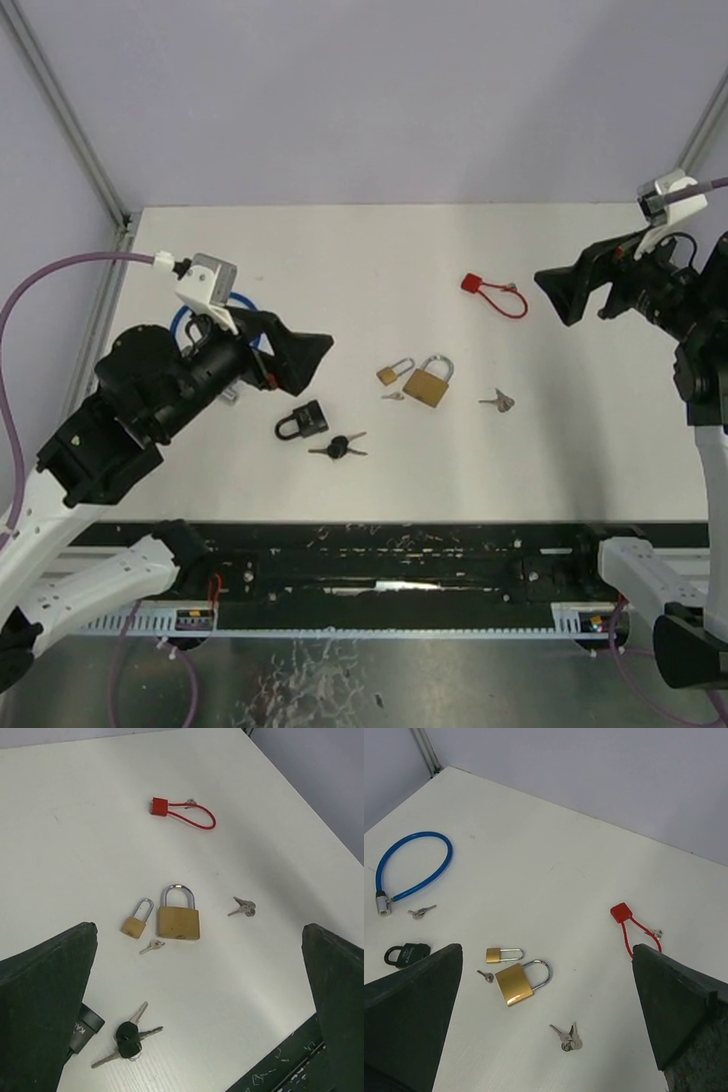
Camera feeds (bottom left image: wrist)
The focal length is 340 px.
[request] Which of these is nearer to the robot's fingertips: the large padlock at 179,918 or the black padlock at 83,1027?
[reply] the black padlock
